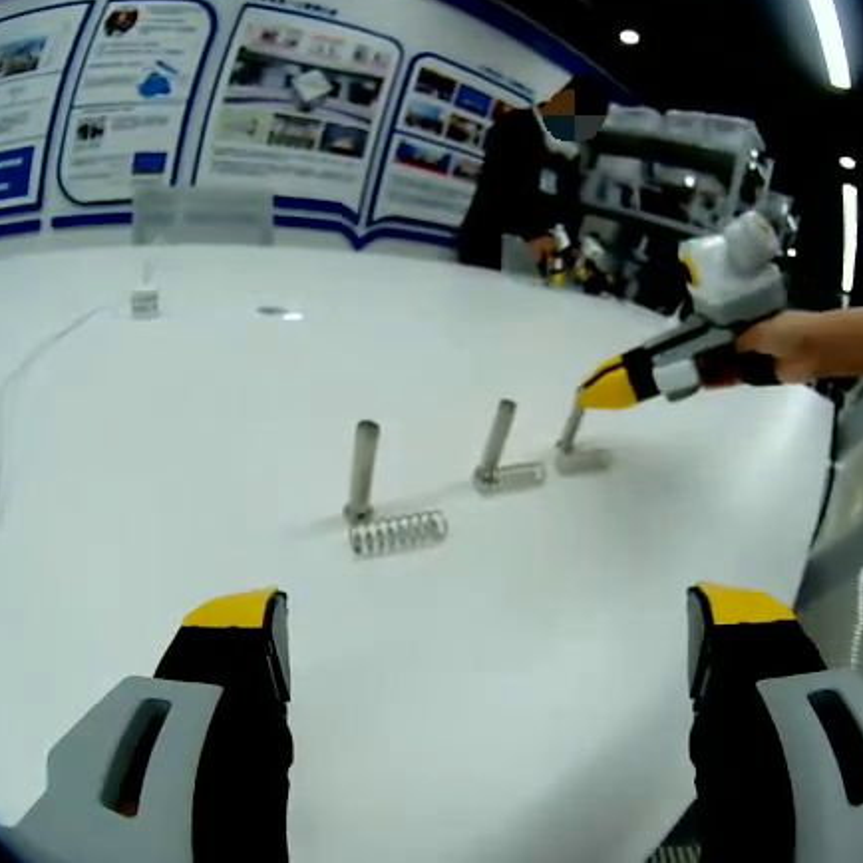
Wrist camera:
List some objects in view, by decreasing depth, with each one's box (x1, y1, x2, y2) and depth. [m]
1. blue white poster board: [372, 56, 525, 227], 2.212 m
2. blue white poster board: [197, 6, 402, 213], 1.580 m
3. metal spring: [475, 461, 547, 493], 0.294 m
4. metal rod: [475, 400, 517, 477], 0.267 m
5. metal rod: [344, 420, 380, 523], 0.217 m
6. metal spring: [348, 509, 449, 557], 0.205 m

